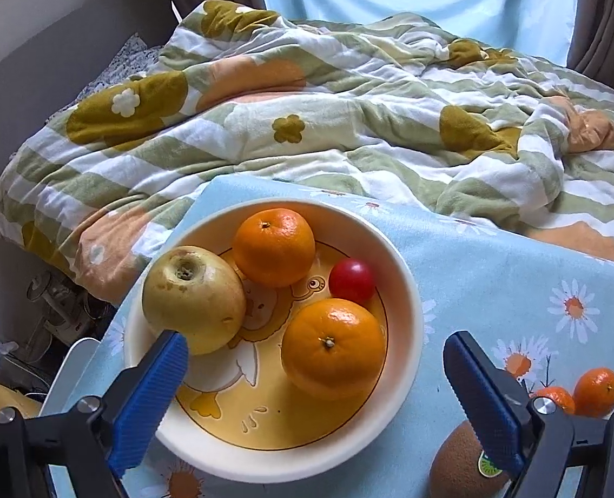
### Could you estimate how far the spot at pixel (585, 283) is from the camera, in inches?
About 8.1 inches from the camera.

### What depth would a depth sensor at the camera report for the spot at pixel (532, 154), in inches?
17.7 inches from the camera.

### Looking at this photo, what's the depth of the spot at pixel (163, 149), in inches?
Estimated at 25.7 inches.

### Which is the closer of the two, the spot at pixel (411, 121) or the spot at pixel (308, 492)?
Going with the spot at pixel (308, 492).

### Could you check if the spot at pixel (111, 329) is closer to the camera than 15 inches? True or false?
true

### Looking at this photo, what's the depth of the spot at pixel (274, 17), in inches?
The spot at pixel (274, 17) sits about 29.8 inches away.

